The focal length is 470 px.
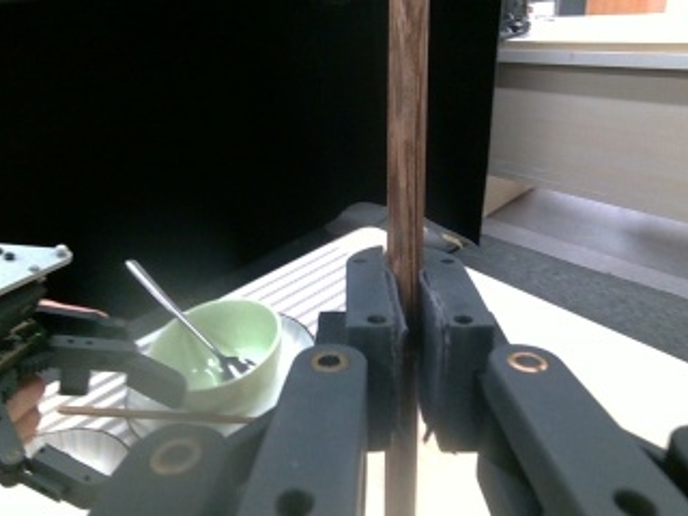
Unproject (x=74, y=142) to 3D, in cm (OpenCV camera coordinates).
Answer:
(-68.7, -29.4, 120.5)

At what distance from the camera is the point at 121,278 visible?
4.645ft

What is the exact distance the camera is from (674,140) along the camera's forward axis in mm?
1273

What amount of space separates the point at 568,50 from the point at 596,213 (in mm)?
776

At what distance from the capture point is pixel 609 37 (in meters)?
1.344

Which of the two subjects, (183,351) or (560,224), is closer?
(183,351)

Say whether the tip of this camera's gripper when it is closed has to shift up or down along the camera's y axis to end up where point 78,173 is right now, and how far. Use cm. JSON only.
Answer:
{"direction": "up", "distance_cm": 22.9}

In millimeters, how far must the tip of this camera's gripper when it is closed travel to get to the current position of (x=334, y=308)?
453

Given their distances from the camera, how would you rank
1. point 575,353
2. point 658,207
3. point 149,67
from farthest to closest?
1. point 658,207
2. point 149,67
3. point 575,353

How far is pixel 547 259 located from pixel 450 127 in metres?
0.645

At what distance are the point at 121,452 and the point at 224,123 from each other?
1.244 m

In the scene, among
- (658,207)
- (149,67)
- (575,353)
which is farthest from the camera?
(658,207)

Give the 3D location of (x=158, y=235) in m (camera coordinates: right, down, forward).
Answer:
(-0.568, -0.069, 1.447)

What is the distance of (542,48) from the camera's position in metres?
1.463

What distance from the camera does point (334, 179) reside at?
1868 millimetres

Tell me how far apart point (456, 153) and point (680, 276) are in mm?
848

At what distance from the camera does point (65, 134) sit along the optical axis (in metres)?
1.185

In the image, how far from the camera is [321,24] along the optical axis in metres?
1.577

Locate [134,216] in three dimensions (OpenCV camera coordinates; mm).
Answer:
(-610, -123, 1378)

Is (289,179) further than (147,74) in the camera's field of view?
Yes

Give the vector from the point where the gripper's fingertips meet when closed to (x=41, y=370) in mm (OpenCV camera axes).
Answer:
(-188, 60, 165)

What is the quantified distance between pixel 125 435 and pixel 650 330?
1416 millimetres

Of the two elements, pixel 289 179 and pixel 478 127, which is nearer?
pixel 478 127

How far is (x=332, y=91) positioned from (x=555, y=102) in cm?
77.3

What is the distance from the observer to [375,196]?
6.280 ft

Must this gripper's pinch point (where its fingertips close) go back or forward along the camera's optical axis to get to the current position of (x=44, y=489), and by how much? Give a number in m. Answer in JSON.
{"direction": "forward", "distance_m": 0.115}

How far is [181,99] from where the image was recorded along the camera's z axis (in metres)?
1.348
